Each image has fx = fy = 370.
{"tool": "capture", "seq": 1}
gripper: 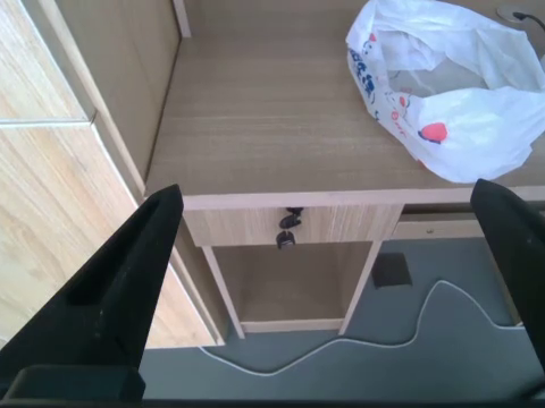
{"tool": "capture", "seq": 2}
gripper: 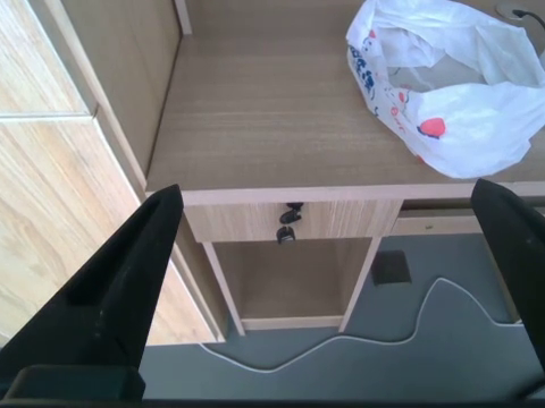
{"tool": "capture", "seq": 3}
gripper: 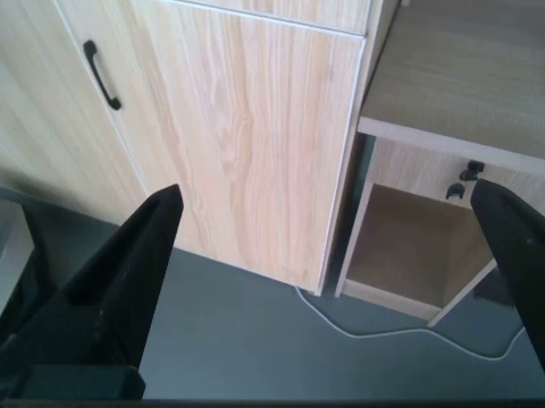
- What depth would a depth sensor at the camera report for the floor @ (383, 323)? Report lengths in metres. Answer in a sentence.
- The image puts the floor @ (383, 323) at a depth of 1.034 meters.
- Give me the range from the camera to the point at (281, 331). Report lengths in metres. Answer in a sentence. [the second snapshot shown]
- The camera sees the point at (281, 331) at a depth of 1.029 meters.
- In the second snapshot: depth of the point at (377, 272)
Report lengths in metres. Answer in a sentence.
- The camera is separated from the point at (377, 272) by 1.144 meters.
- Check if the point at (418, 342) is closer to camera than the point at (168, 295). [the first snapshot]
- Nope.
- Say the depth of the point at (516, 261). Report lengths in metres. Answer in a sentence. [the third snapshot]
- The camera is separated from the point at (516, 261) by 0.101 meters.
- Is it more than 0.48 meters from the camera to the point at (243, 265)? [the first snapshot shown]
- Yep.
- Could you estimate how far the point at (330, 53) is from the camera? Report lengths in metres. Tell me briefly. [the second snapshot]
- The point at (330, 53) sits 0.590 meters from the camera.
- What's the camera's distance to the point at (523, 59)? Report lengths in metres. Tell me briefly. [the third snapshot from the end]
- The point at (523, 59) sits 0.483 meters from the camera.
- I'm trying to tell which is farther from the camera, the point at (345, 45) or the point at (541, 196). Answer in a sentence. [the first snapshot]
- Of the point at (345, 45) and the point at (541, 196), the camera is farther from the point at (345, 45).
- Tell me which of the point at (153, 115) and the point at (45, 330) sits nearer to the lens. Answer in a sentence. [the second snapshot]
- Between the point at (153, 115) and the point at (45, 330), the one that comes first in depth is the point at (45, 330).
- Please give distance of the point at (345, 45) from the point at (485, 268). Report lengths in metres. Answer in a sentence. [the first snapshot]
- The point at (345, 45) and the point at (485, 268) are 0.905 meters apart.
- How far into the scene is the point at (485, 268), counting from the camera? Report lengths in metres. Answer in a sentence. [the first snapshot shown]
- In camera coordinates, the point at (485, 268) has a depth of 1.146 meters.
